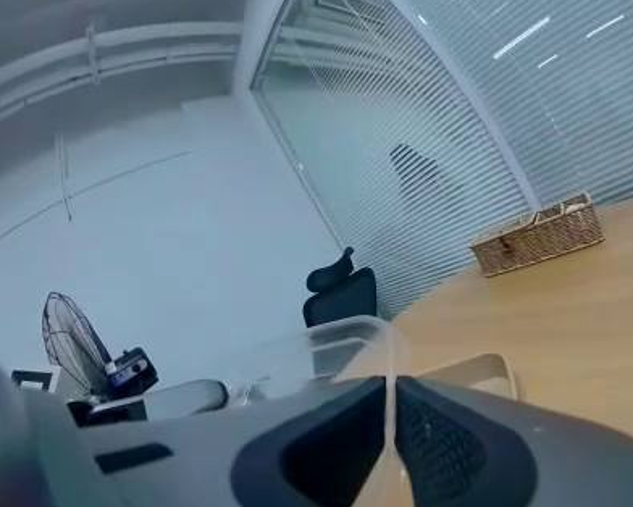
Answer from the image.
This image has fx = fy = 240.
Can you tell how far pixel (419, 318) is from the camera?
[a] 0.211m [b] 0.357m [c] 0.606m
c
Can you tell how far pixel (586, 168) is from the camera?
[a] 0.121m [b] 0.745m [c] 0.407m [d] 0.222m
c
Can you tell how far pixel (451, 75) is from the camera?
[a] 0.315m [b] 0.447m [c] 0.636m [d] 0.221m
c
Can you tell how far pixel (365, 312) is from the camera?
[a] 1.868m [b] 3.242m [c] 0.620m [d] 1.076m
d
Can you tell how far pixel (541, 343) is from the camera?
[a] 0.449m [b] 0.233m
b
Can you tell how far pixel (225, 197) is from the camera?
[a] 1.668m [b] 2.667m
a
